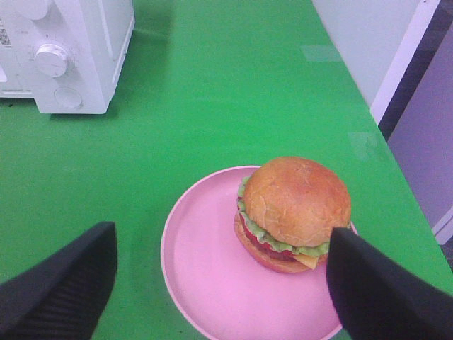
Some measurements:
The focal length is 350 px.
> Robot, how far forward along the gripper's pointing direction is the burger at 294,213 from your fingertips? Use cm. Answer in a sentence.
The forward offset of the burger at 294,213 from the gripper's fingertips along the gripper's pointing direction is 18.1 cm.
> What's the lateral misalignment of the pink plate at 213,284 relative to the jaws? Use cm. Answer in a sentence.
In the left-right direction, the pink plate at 213,284 is displaced from the claw by 1.0 cm left.
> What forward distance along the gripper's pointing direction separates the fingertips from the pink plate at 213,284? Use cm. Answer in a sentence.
Looking down the gripper's axis, the fingertips are behind the pink plate at 213,284 by 18.9 cm.
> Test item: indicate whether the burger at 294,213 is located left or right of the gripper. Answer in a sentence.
With respect to the fingers, the burger at 294,213 is located on the right.
